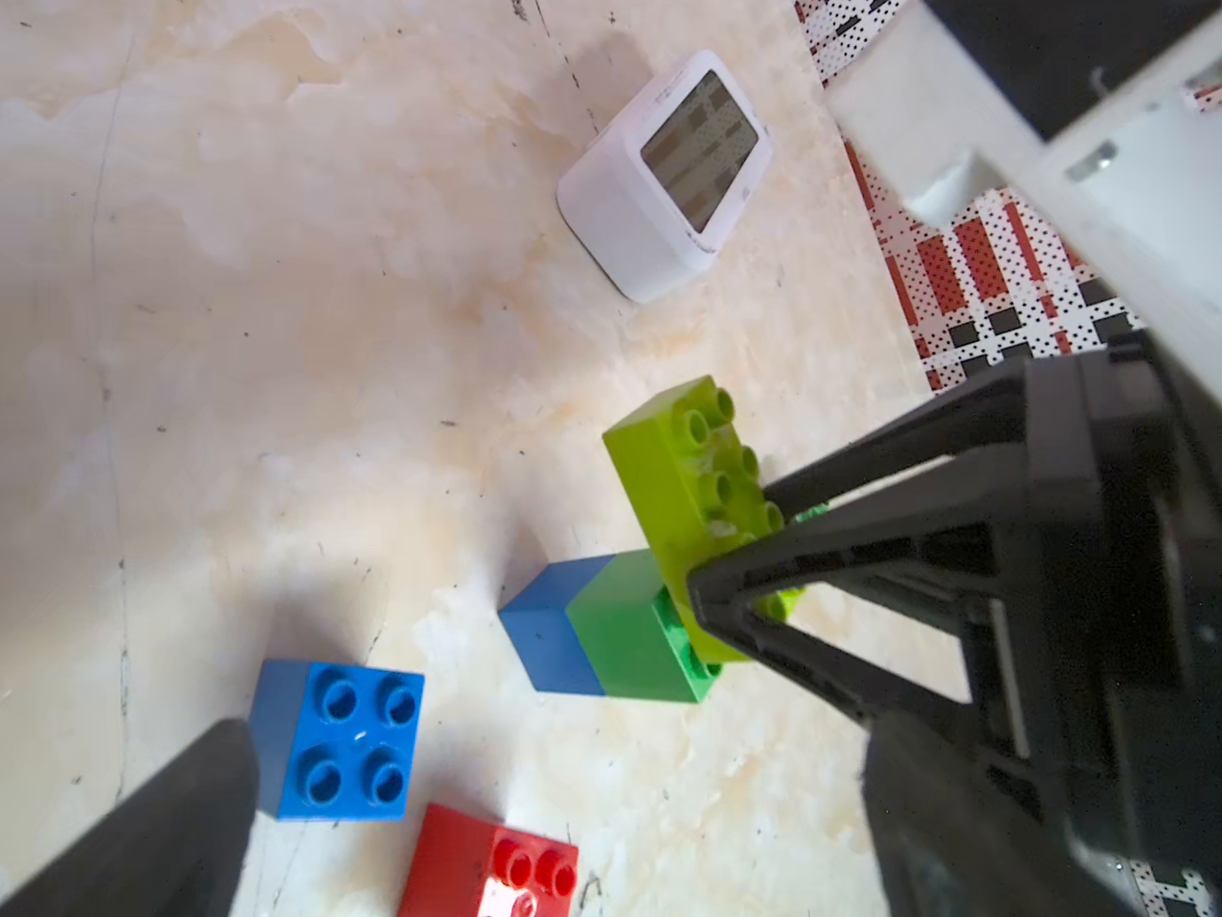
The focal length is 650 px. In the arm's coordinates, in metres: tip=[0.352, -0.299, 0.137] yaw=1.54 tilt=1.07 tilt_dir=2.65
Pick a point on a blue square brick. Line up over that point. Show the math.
Blue square brick: at (342, 737)
Going straight down, the gripper lands at: (333, 737)
Offset right in the picture ≈ 0.003 m
Offset up in the picture ≈ 0.000 m
Picture right, in the arm's axes = (cos(yaw), sin(yaw)) = (cos(1.54), sin(1.54)) = (0.031, 1.000)
Picture up, in the arm's axes = (-sin(yaw), cos(yaw)) = (-1.000, 0.031)
Move = offset right × picture right + offset up × picture up = 0.003 × (0.031, 1.000) + 0.000 × (-1.000, 0.031) = (0.000, 0.003) m
Goal = tip + move = (0.352, -0.299) + (0.000, 0.003) = (0.352, -0.296) m
Length of the move = √(0.000² + 0.003²) = 0.003 m
Already lined up (within 0.02 m)? 0.003 < 0.02, so yes
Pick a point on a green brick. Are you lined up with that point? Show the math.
Green brick: at (631, 641)
Going straight down, the gripper lands at: (333, 737)
Offset right in the picture ≈ 0.079 m
Offset up in the picture ≈ 0.023 m
Picture right, in the arm's axes = (cos(yaw), sin(yaw)) = (cos(1.54), sin(1.54)) = (0.031, 1.000)
Picture up, in the arm's axes = (-sin(yaw), cos(yaw)) = (-1.000, 0.031)
Move = offset right × picture right + offset up × picture up = 0.079 × (0.031, 1.000) + 0.023 × (-1.000, 0.031) = (-0.021, 0.080) m
Goal = tip + move = (0.352, -0.299) + (-0.021, 0.080) = (0.331, -0.219) m
Length of the move = √((-0.021)² + 0.080²) = 0.083 m
Lined up (within 0.02 m)? 0.083 ≥ 0.02, so no
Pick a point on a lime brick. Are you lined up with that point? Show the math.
Lime brick: at (674, 476)
Going straight down, the gripper lands at: (333, 737)
Offset right in the picture ≈ 0.051 m
Offset up in the picture ≈ 0.055 m
Picture right, in the arm's axes = (cos(yaw), sin(yaw)) = (cos(1.54), sin(1.54)) = (0.031, 1.000)
Picture up, in the arm's axes = (-sin(yaw), cos(yaw)) = (-1.000, 0.031)
Move = offset right × picture right + offset up × picture up = 0.051 × (0.031, 1.000) + 0.055 × (-1.000, 0.031) = (-0.053, 0.053) m
Goal = tip + move = (0.352, -0.299) + (-0.053, 0.053) = (0.299, -0.246) m
Length of the move = √((-0.053)² + 0.053²) = 0.075 m
Lined up (within 0.02 m)? 0.075 ≥ 0.02, so no
